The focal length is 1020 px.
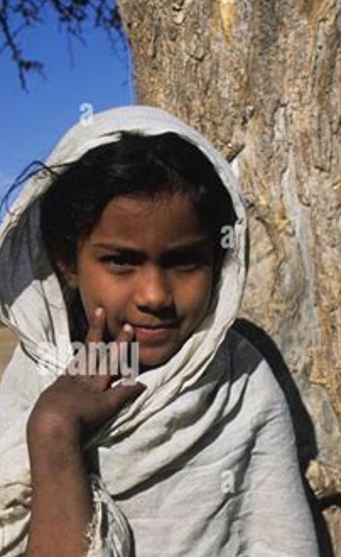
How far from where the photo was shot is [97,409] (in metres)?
1.68

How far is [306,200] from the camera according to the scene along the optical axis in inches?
96.3

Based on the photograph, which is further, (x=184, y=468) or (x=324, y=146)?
(x=324, y=146)

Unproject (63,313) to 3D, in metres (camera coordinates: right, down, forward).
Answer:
(-0.20, 0.07, 1.93)

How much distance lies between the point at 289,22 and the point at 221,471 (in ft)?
3.92

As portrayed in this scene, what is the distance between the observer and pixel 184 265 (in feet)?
5.90

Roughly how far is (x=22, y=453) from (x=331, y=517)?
97 cm

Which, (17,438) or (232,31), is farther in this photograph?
(232,31)

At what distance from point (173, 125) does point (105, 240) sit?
23 cm

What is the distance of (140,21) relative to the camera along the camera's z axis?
8.49ft

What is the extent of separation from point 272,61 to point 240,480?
109 cm

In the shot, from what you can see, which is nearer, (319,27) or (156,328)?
(156,328)

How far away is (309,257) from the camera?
2.45 meters

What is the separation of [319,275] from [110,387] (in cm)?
87

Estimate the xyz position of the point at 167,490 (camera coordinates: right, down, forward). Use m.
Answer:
(0.00, 0.37, 1.77)

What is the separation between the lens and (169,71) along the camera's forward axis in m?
2.54

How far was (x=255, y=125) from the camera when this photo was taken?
247 centimetres

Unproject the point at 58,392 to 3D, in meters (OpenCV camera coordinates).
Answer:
(-0.19, 0.19, 1.70)

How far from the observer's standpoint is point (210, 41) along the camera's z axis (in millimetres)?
2511

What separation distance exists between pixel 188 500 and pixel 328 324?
0.80 m

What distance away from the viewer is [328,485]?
91.0 inches
